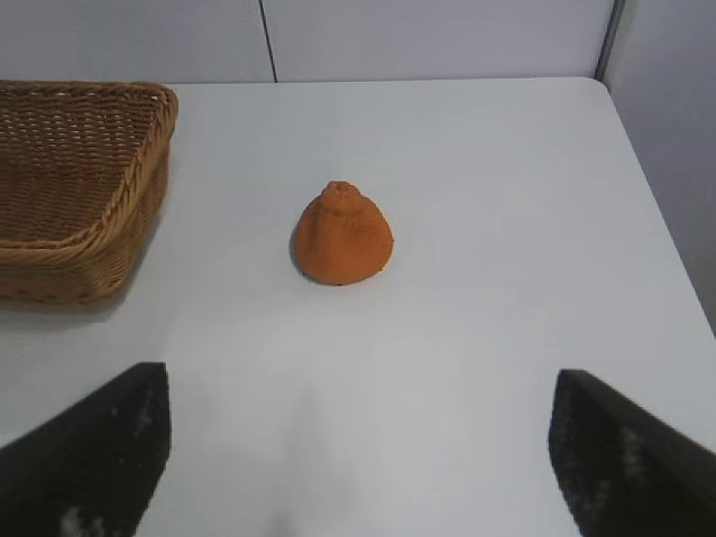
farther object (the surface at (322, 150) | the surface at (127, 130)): the surface at (322, 150)
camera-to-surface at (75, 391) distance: 41.2 cm
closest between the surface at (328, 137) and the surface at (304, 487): the surface at (304, 487)
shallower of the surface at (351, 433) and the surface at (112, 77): the surface at (351, 433)
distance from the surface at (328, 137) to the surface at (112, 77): 31.4 cm
